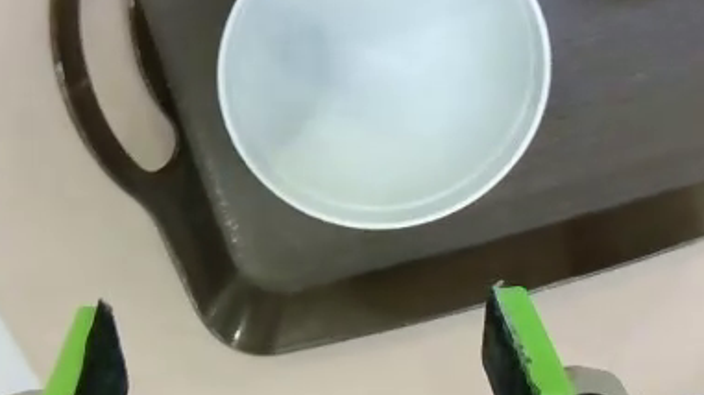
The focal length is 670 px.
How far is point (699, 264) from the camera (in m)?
0.336
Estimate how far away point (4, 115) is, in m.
0.282
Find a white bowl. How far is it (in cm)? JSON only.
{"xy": [383, 65], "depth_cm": 26.7}
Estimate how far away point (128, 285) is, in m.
0.318
